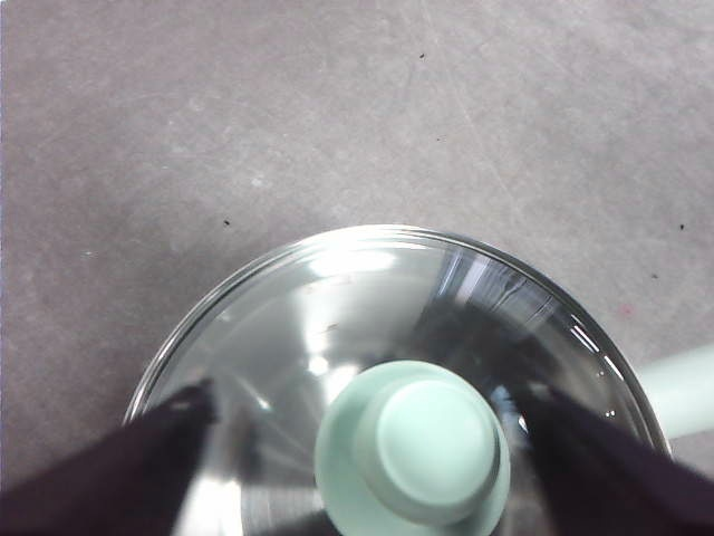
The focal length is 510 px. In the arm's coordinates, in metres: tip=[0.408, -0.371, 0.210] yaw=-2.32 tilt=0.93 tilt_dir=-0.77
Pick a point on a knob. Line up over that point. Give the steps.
Knob: pixel (412, 452)
Where the gripper would land: (369, 390)
Error right in the picture ~ 0.009 m
Error up in the picture ~ -0.017 m
Picture right, in the arm's axes = (cos(yaw), sin(yaw)) = (cos(-2.32), sin(-2.32)) = (-0.681, -0.732)
Picture up, in the arm's axes = (-sin(yaw), cos(yaw)) = (0.732, -0.681)
Move = error right * picture right + error up * picture up = 0.009 * (-0.681, -0.732) + (-0.017) * (0.732, -0.681) = (-0.019, 0.005) m
New position = tip + move = (0.408, -0.371) + (-0.019, 0.005) = (0.389, -0.366) m
Distance to move = sqrt((-0.019)**2 + 0.005**2) = 0.01965 m
Lined up to begin with (within 0.02 m)? 0.01965 < 0.02, so yes
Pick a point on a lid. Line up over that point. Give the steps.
Lid: pixel (335, 302)
Where the gripper would land: (369, 390)
Error right in the picture ~ -0.011 m
Error up in the picture ~ 0.038 m
Picture right, in the arm's axes = (cos(yaw), sin(yaw)) = (cos(-2.32), sin(-2.32)) = (-0.681, -0.732)
Picture up, in the arm's axes = (-sin(yaw), cos(yaw)) = (0.732, -0.681)
Move = error right * picture right + error up * picture up = -0.011 * (-0.681, -0.732) + 0.038 * (0.732, -0.681) = (0.035, -0.018) m
New position = tip + move = (0.408, -0.371) + (0.035, -0.018) = (0.443, -0.389) m
Distance to move = sqrt(0.035**2 + (-0.018)**2) = 0.039 m
Lined up to begin with (within 0.02 m)? 0.039 >= 0.02, so no
